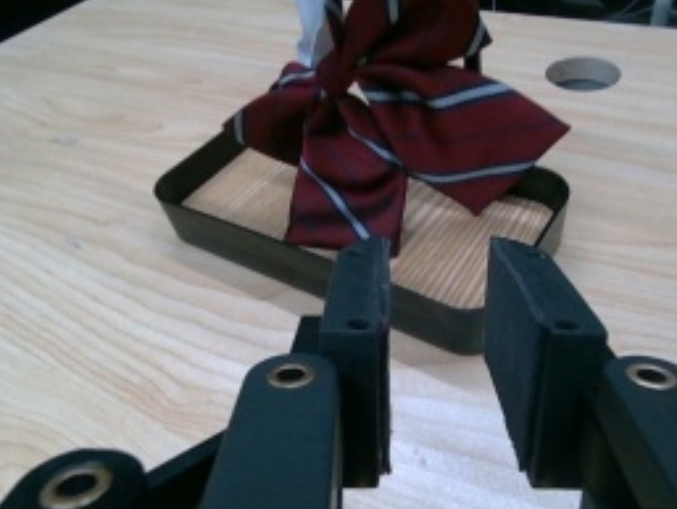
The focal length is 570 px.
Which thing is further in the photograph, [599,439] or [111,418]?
[111,418]

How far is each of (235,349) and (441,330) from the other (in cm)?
9.3

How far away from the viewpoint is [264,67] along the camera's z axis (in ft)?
1.534

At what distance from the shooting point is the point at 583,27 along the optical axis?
1.409 feet

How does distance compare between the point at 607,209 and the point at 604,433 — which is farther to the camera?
the point at 607,209

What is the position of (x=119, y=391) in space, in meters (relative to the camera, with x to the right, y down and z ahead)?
(-0.094, 0.060, 0.256)

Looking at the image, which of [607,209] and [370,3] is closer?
[370,3]

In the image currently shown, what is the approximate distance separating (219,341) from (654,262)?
0.203 m

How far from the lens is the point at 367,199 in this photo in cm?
27.3

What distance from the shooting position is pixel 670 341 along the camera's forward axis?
8.68 inches

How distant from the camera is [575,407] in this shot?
0.240ft

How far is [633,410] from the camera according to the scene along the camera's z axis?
6.0 cm

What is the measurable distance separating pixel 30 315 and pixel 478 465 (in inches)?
9.18

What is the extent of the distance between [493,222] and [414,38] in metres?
0.096

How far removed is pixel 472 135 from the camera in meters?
0.246

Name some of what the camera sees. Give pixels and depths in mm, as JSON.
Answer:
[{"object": "black tray", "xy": [230, 233], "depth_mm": 282}]

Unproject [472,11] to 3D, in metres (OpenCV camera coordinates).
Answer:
(0.056, -0.100, 0.232)

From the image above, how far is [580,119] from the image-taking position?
341 mm
